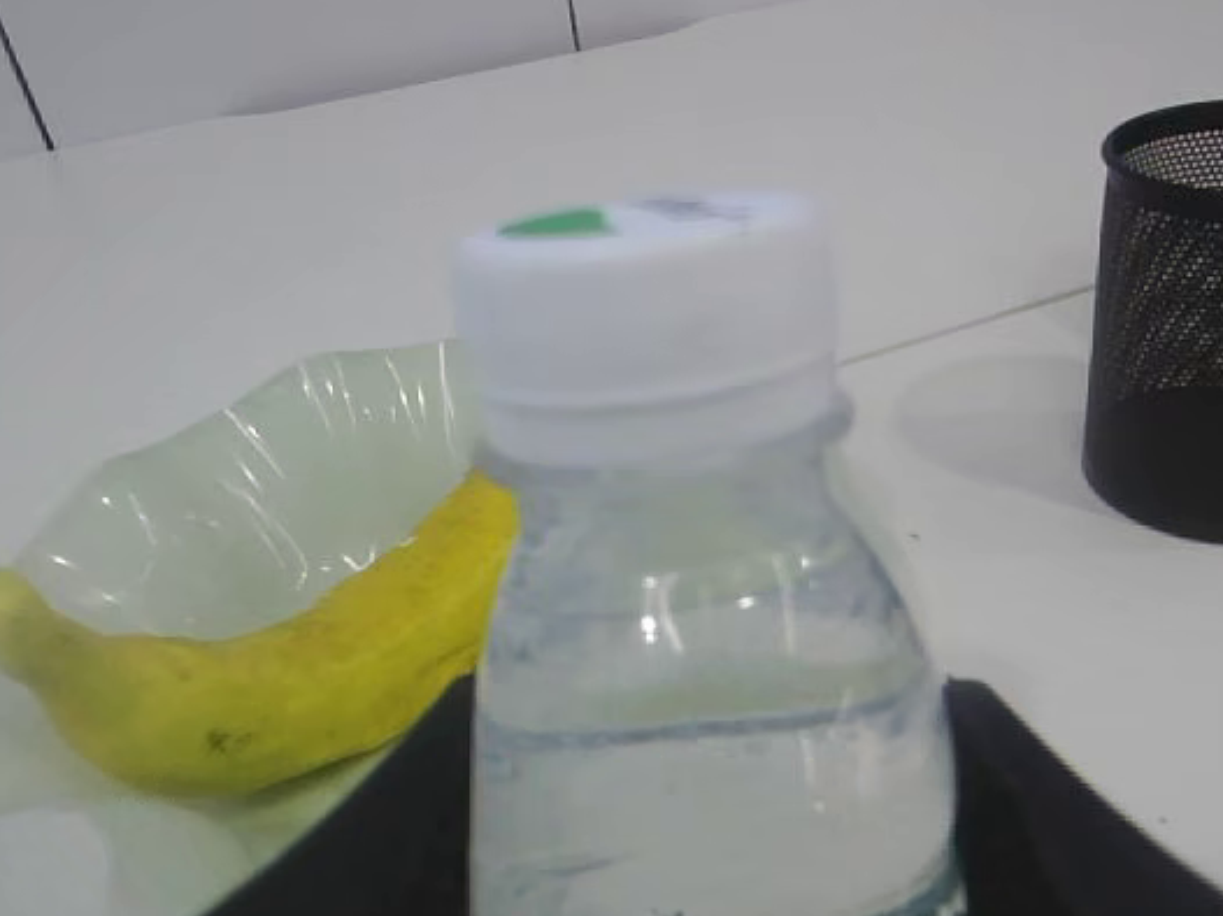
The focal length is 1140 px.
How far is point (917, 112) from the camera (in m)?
0.701
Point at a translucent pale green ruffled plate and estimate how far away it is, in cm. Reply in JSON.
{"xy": [210, 533], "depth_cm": 33.0}
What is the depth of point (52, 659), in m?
0.225
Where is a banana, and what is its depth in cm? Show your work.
Location: (177, 717)
Opposite edges: (39, 698), (488, 607)
Size in pixels = √((488 − 39)² + (698 − 607)²) = 458 px
True size ≈ 10.4 cm
Distance from the camera = focal length × true size / size in pixels = 1140 × 10.4 / 458 = 25.9 cm
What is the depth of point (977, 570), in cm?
33.2
